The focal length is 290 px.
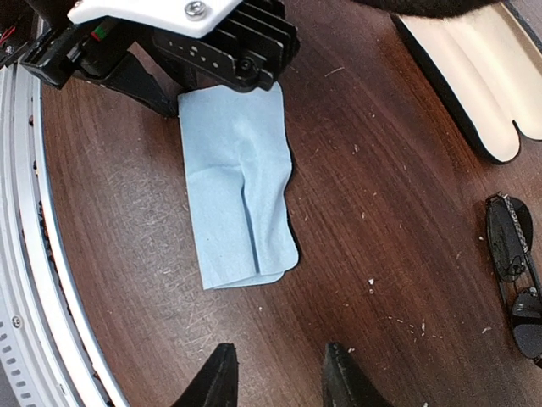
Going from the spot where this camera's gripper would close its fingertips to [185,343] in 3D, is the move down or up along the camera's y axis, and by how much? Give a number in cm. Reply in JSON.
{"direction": "down", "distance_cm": 3.4}

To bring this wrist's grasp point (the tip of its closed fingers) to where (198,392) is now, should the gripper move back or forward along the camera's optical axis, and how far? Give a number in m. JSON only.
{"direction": "back", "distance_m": 0.031}

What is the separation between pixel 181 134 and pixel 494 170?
0.235 metres

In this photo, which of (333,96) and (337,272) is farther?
(333,96)

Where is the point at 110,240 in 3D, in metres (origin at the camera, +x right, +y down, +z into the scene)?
(-0.113, 0.027, 0.174)

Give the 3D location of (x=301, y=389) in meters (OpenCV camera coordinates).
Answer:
(0.017, 0.116, 0.150)

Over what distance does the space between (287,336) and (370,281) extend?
0.196ft

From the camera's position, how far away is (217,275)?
0.167 meters

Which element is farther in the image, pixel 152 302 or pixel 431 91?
pixel 431 91

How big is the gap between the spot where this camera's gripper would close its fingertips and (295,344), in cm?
7.3

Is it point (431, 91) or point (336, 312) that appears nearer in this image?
point (336, 312)

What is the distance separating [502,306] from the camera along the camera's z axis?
0.509 ft

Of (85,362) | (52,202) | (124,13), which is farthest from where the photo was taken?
(52,202)

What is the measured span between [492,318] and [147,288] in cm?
24.0

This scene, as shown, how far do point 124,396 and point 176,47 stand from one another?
21.1 cm

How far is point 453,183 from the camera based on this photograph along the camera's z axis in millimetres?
176

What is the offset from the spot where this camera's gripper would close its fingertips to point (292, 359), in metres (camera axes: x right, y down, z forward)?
(0.009, 0.040, 0.063)

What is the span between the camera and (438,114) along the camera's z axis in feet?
0.619

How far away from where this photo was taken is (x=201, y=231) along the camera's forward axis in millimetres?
172

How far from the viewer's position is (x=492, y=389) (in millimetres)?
141

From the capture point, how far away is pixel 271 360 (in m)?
0.155

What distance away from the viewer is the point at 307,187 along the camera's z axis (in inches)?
7.03

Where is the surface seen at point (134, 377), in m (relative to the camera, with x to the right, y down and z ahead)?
(-0.095, 0.119, 0.152)

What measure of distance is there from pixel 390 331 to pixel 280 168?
0.125 m

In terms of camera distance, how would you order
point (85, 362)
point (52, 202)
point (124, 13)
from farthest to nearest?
point (52, 202) > point (85, 362) > point (124, 13)

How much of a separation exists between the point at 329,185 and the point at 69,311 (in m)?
0.208

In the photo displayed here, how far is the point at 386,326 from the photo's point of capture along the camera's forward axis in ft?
0.517
